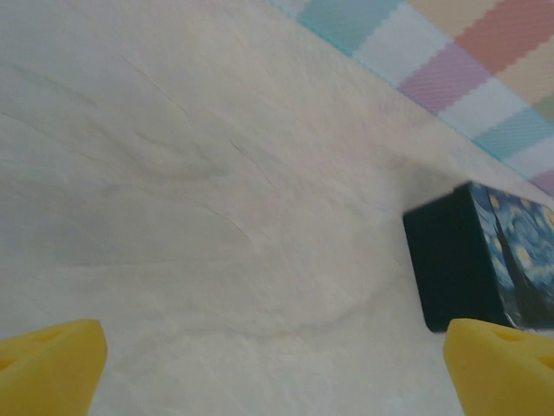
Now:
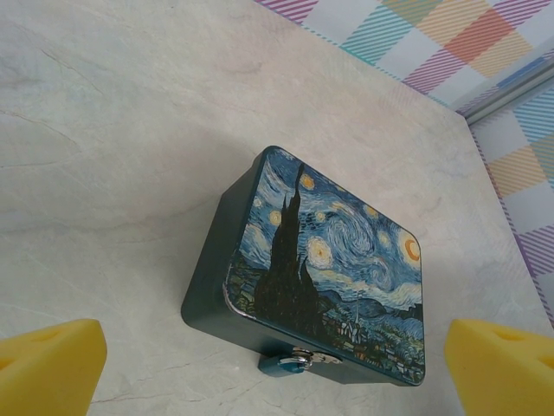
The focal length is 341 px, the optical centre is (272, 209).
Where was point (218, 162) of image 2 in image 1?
[365, 267]
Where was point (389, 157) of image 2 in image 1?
hidden
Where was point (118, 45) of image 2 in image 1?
[288, 136]
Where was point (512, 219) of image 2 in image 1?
out of view
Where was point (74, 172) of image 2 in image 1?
[245, 270]
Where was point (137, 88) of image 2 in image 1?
[301, 182]
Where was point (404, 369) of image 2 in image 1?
out of view
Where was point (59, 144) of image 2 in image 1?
[235, 238]
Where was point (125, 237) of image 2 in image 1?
[281, 346]
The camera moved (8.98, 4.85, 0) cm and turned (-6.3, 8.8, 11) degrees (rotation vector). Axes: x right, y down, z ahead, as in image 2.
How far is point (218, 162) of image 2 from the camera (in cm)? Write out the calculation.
Match in image 1: (365, 267)
Lens distortion: small
Corrected for the turn = (365, 267) rotated by (6.3, -8.8, -11) degrees = (316, 215)
Shift in x = 316 - 218 = 98 px
Pixels from centre = 316 - 272 = 44 px
Depth = (focal length * move right - pixels from centre * move ahead) / shift = (341 * 8.98 - 44 * 0) / 98 = (3062.18 - 0) / 98 = 3062.18 / 98 = 31.2 cm
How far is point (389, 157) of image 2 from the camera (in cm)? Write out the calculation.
Match in image 1: hidden, so can't triangulate
Estimated depth ~ 50.2 cm
